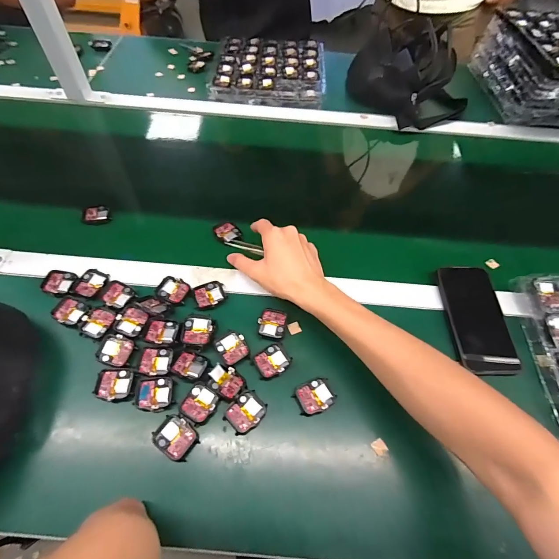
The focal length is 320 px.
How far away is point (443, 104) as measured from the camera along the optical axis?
2.551 ft

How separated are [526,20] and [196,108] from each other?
756 millimetres

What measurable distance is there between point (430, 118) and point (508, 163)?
39.3 cm

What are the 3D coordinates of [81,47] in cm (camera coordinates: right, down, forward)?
(-49.3, -57.1, 82.6)

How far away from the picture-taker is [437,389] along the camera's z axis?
299mm

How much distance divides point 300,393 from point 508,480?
8.18 inches

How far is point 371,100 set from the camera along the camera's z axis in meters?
0.73

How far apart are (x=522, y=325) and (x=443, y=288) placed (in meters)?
0.11

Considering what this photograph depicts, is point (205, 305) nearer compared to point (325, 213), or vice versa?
point (205, 305)

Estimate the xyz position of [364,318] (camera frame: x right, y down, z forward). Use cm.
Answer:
(9.5, 4.5, 36.2)

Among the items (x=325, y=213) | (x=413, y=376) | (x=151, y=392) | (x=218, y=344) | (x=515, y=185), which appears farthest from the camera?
(x=325, y=213)

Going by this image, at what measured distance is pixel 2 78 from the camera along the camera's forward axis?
0.74 meters

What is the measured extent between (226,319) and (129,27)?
2578mm

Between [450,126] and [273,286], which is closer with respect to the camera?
[273,286]

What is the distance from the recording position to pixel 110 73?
0.79 m

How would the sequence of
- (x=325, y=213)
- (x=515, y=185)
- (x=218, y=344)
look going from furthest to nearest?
(x=325, y=213)
(x=515, y=185)
(x=218, y=344)

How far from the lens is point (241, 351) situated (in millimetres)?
412

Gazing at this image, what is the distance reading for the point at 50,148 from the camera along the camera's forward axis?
948 millimetres

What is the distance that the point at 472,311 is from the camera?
0.45m

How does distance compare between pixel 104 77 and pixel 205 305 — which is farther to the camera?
pixel 104 77

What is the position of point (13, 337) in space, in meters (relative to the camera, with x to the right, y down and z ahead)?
(-0.332, 0.073, 0.392)

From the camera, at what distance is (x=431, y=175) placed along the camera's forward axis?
1279mm

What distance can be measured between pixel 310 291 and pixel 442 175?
1.08 metres
